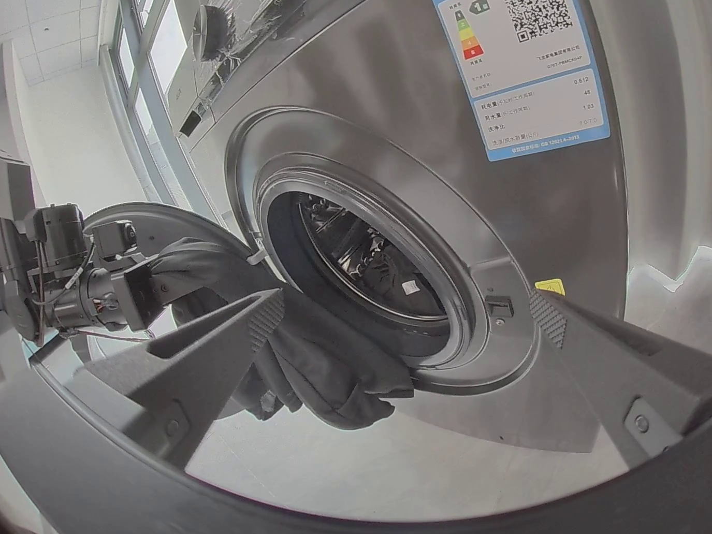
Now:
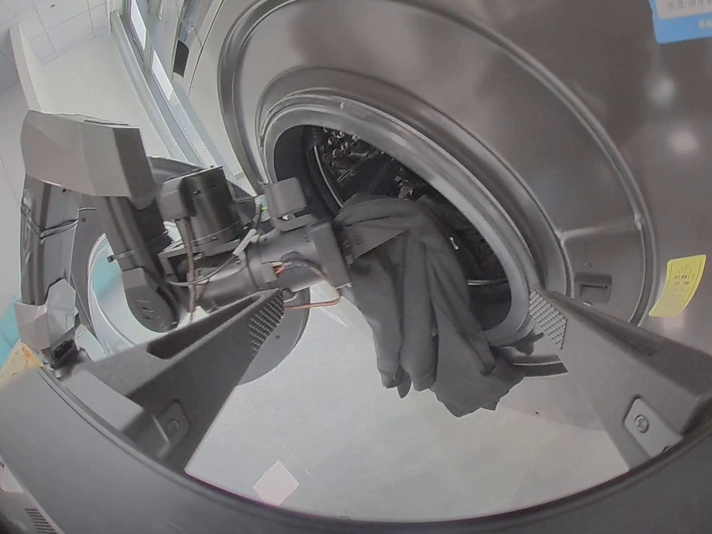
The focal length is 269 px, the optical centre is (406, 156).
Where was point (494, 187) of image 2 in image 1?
[423, 238]
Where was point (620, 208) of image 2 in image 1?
[498, 250]
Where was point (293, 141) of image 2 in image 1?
[284, 201]
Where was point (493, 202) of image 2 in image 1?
[424, 247]
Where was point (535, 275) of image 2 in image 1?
[460, 299]
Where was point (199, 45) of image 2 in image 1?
[212, 121]
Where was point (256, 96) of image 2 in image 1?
[257, 167]
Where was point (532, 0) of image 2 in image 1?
[425, 136]
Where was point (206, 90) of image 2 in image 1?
[211, 153]
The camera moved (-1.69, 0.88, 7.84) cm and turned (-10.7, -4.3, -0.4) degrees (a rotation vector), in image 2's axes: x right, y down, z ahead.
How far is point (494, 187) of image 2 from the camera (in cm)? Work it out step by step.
Same point in image 1: (423, 238)
Lens distortion: small
Without the rotation = (423, 238) rotated by (10.7, 4.3, 0.4) degrees = (442, 186)
Disparity in x = 442 - 494 = -52 px
Pixels from centre = 442 - 406 = 36 px
Depth = (focal length · move right - pixels from centre · move ahead) / disparity = (269 · (-1.69) - 36 · 7.84) / (-52) = (-454.61 - 282.24) / (-52) = -736.85 / (-52) = 14.2 cm
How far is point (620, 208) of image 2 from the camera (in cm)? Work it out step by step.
Same point in image 1: (498, 250)
Lens distortion: too large to triangulate
Depth by eye ≈ 9.6 cm
